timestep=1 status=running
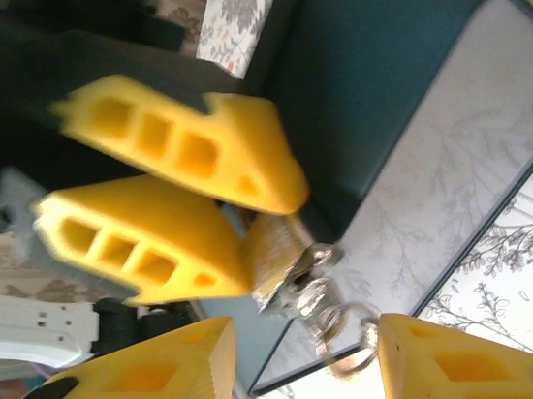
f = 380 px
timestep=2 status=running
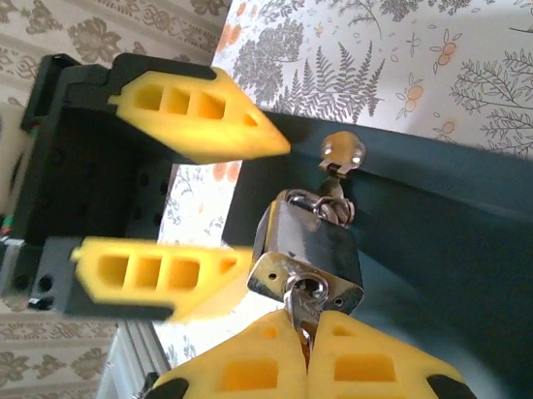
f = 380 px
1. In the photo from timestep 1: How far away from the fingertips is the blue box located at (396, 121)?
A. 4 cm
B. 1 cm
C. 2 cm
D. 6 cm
D
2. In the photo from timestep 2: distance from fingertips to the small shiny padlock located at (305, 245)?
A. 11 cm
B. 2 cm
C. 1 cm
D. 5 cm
B
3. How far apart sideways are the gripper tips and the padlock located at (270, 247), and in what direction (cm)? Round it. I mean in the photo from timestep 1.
Left by 1 cm.
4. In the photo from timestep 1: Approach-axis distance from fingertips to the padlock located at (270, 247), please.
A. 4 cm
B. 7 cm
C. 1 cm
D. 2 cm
D
